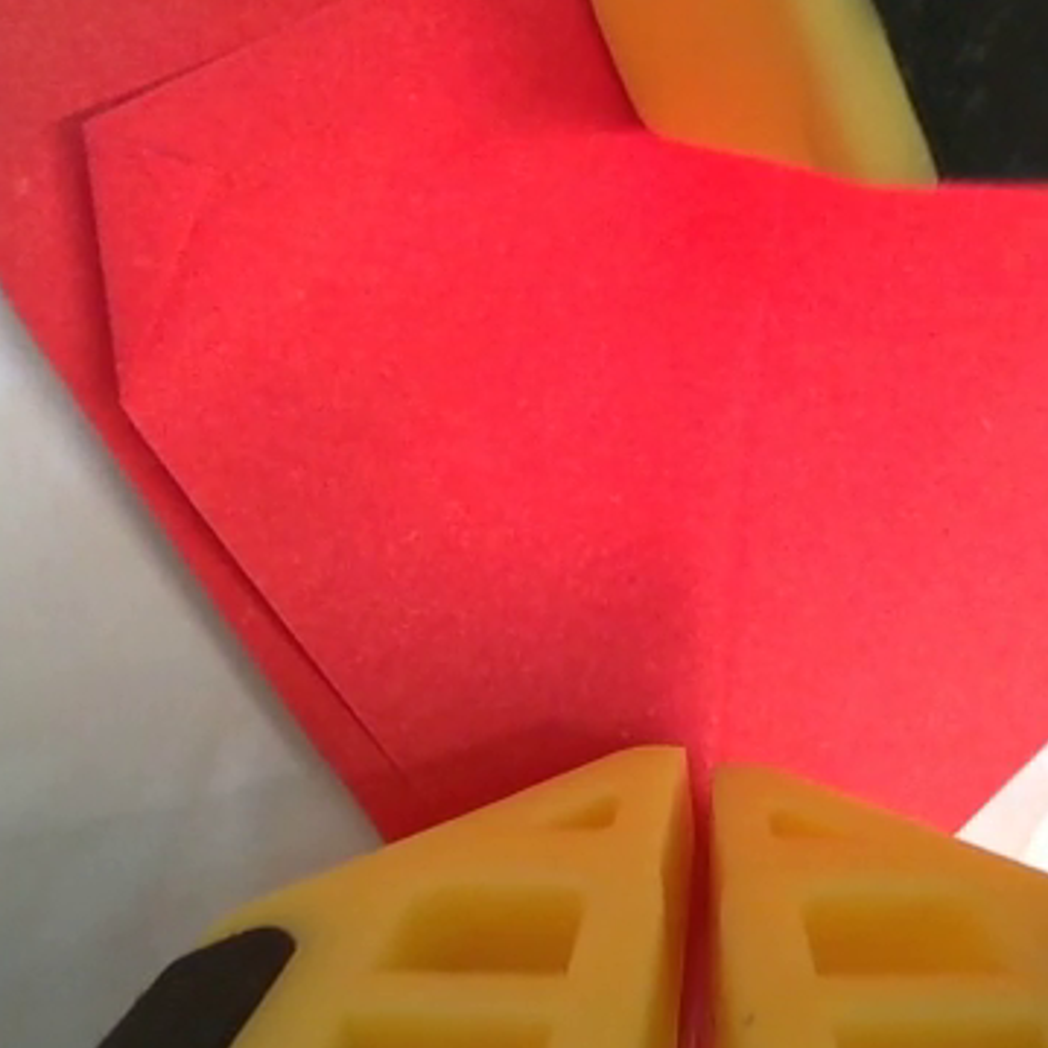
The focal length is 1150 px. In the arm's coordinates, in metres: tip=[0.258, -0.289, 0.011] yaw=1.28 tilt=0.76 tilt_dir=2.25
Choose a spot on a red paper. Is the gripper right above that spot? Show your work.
Red paper: at (591, 433)
Spot straight below the gripper: (676, 810)
Error right in the picture ≈ -0.009 m
Error up in the picture ≈ 0.032 m
Picture right, in the arm's axes = (cos(yaw), sin(yaw)) = (cos(1.28), sin(1.28)) = (0.287, 0.958)
Picture up, in the arm's axes = (-sin(yaw), cos(yaw)) = (-0.958, 0.287)
Move = error right × picture right + error up × picture up = -0.009 × (0.287, 0.958) + 0.032 × (-0.958, 0.287) = (-0.033, 0.001) m
Goal = tip + move = (0.258, -0.289) + (-0.033, 0.001) = (0.225, -0.288) m
Distance to move = √((-0.033)² + 0.001²) = 0.033 m
Lined up (within 0.02 m)? 0.033 ≥ 0.02, so no
